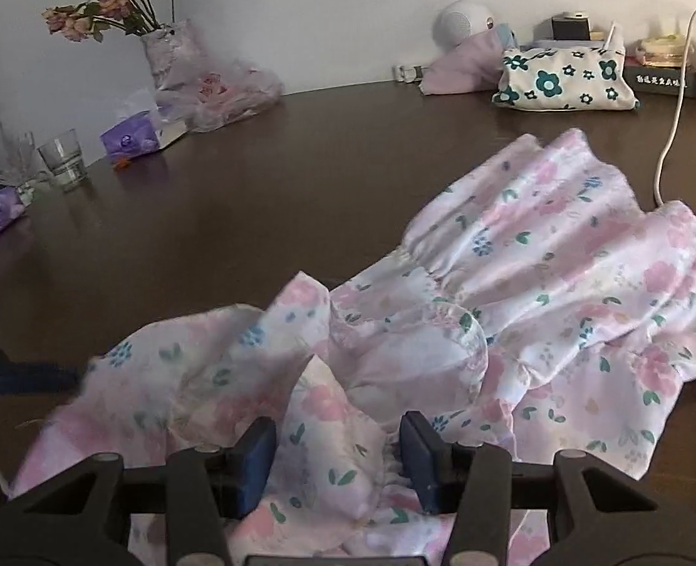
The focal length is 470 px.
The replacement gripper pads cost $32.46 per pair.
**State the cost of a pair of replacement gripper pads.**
$32.46 per pair

**Measure the dark brown wooden table located at (277,173) to the flowered pouch located at (564,79), straight line. Give it in inches. Format: JSON**
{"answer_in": 13.0}

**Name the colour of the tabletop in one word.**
Brown

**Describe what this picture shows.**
A gripper with two dark fingers is over a crumpled pale pink floral garment on a dark brown table, with flowers, a clear glass and a flower-patterned pouch further back.

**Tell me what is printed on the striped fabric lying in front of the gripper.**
It's not striped; it has a floral print.

**What's the distance to the spot at pixel (203,14) from the camera position? Give it in inches. Format: JSON**
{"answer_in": 35.3}

